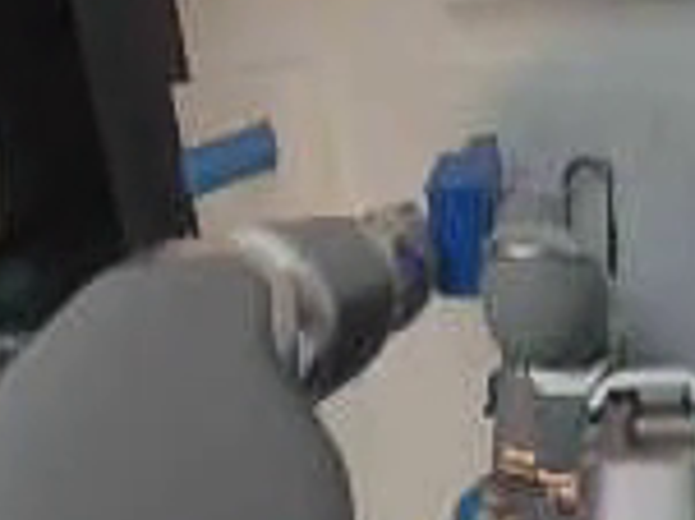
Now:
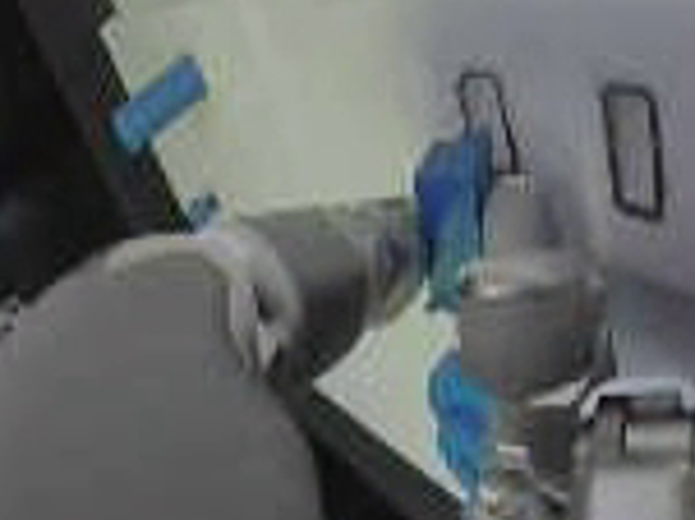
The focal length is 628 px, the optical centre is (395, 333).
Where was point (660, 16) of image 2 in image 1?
out of view
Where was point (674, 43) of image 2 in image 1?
out of view
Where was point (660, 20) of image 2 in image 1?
out of view
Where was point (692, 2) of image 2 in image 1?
out of view
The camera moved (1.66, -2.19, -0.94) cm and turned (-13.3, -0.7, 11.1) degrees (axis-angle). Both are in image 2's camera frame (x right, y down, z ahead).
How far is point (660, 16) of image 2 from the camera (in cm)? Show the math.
In image 1: out of view, so can't triangulate
Estimated depth ≈ 9.2 cm
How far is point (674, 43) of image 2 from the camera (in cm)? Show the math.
In image 1: out of view, so can't triangulate
Estimated depth ≈ 9.2 cm
